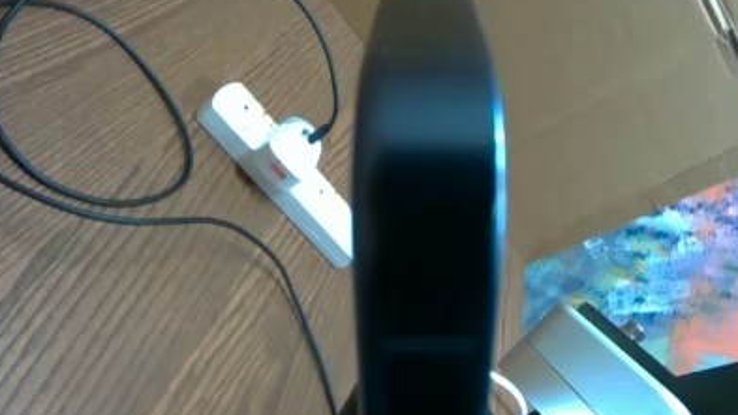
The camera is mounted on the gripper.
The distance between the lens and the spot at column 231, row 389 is 45.9 centimetres.
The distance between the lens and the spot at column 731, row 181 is 87.9 centimetres.
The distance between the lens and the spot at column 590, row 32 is 81.7 centimetres.
